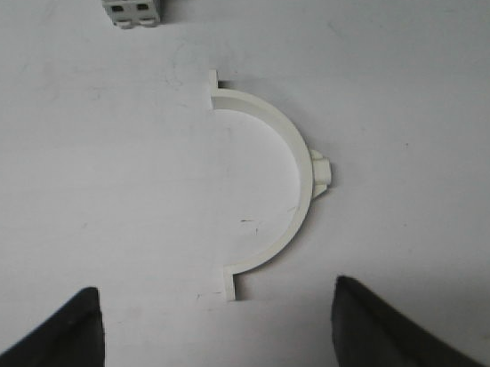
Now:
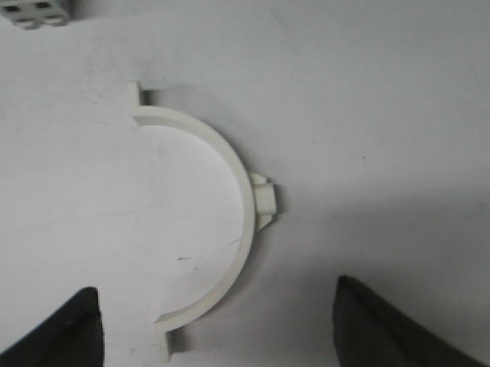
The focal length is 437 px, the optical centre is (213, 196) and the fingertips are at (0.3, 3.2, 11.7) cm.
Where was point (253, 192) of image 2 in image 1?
[311, 164]
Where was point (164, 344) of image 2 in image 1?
[231, 284]
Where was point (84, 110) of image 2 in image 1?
[168, 94]
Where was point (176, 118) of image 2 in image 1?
[249, 99]
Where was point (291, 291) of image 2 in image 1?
[340, 253]
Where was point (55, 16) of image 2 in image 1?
[148, 18]
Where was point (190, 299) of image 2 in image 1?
[252, 253]
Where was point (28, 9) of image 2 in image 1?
[130, 10]
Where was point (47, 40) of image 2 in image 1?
[140, 38]
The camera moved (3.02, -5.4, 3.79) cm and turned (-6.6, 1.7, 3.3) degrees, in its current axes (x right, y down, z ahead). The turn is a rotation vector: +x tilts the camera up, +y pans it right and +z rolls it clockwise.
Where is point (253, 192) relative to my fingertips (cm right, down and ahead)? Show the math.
Match in image 1: (311, 164)
Lens distortion: small
Corrected for the turn = (311, 164) rotated by (6.6, -1.7, -3.3) degrees = (295, 108)
Shift in y = 108 - 192 = -84 px
Pixels from centre = 108 - 196 = -88 px
Depth = (focal length * move down - pixels from centre * move ahead) / shift = (437 * (-5.4) - (-88) * 3.79) / (-84) = (-2359.8 - (-333.52)) / (-84) = -2026.28 / (-84) = 24.1 cm
Right of the camera = (x - centre x) * depth / focal length = (253 - 213) * 24.1 / 437 = 2.2 cm
Down from the camera = (y - centre y) * depth / focal length = (192 - 196) * 24.1 / 437 = -0.2 cm
From the fingertips = (right, down, depth) - fingertips = (2.2, -0.2, 24.1) - (0.3, 3.2, 11.7) = (1.9, -3.4, 12.4) cm
Between the fingers? no
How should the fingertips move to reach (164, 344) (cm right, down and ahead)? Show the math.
Match in image 1: (231, 284)
Lens distortion: small
Corrected for the turn = (231, 284) rotated by (6.6, -1.7, -3.3) degrees = (221, 232)
Shift in y = 232 - 344 = -112 px
Pixels from centre = 232 - 196 = 36 px
Depth = (focal length * move down - pixels from centre * move ahead) / shift = (437 * (-5.4) - 36 * 3.79) / (-112) = (-2359.8 - 136.44) / (-112) = -2496.24 / (-112) = 22.3 cm
Right of the camera = (x - centre x) * depth / focal length = (164 - 213) * 22.3 / 437 = -2.5 cm
Down from the camera = (y - centre y) * depth / focal length = (344 - 196) * 22.3 / 437 = 7.6 cm
From the fingertips = (right, down, depth) - fingertips = (-2.5, 7.6, 22.3) - (0.3, 3.2, 11.7) = (-2.8, 4.4, 10.6) cm
Between the fingers? no
